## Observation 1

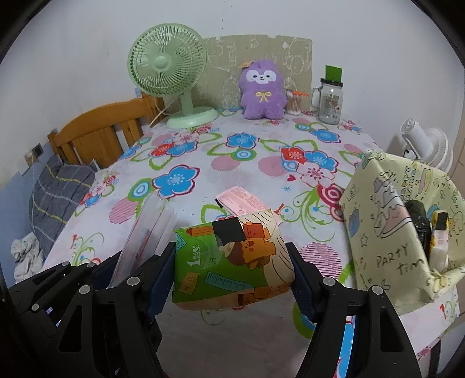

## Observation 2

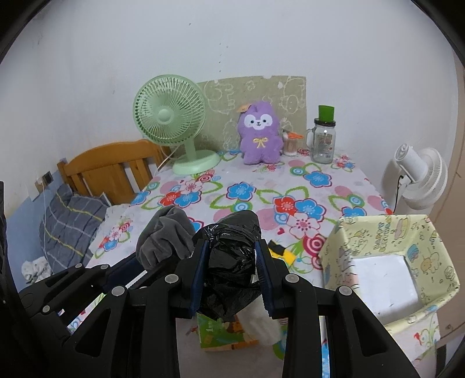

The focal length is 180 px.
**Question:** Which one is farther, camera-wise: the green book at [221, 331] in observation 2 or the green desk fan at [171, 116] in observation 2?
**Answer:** the green desk fan

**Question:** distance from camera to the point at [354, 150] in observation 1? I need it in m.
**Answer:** ~0.334 m

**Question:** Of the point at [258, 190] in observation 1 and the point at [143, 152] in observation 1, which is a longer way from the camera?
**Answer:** the point at [143, 152] in observation 1

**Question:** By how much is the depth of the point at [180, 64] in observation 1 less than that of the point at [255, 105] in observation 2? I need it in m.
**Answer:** 0.229 m

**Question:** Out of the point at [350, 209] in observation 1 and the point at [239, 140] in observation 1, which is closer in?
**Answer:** the point at [350, 209] in observation 1

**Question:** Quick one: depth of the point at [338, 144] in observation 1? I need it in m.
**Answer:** ~0.353 m

